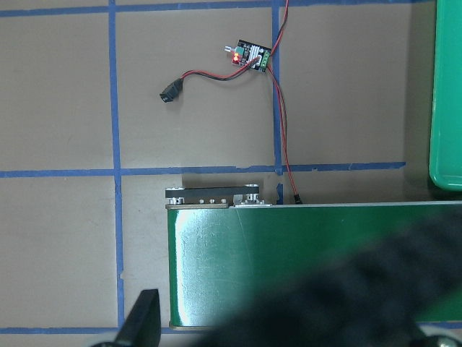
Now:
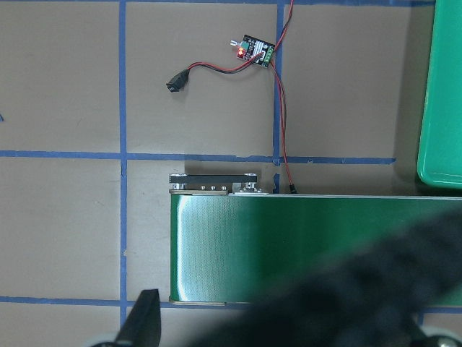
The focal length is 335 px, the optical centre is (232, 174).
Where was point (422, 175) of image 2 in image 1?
[435, 178]
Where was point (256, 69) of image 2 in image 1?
[253, 75]
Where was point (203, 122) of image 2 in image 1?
[200, 133]
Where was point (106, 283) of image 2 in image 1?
[103, 309]
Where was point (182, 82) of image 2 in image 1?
[176, 92]
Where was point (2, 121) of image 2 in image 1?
out of view
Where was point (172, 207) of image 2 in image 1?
[169, 224]
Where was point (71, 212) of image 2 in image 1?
[64, 234]
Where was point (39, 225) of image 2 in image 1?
[30, 249]
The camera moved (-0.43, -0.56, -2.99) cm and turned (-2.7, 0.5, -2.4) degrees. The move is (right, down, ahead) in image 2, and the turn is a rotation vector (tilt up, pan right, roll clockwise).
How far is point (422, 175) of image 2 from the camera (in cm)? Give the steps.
Same point in image 1: (435, 178)
Lens distortion: small
Corrected for the turn = (435, 178) rotated by (2.7, -0.5, 2.4) degrees = (431, 171)
Disparity in x = 431 - 422 = 9 px, too small to triangulate
Depth ≈ 49.5 cm
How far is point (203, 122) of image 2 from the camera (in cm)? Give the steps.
Same point in image 1: (200, 133)
Lens distortion: small
Corrected for the turn = (200, 133) rotated by (2.7, -0.5, 2.4) degrees = (199, 115)
Disparity in y = 115 - 122 = -7 px, too small to triangulate
Depth ≈ 51.9 cm
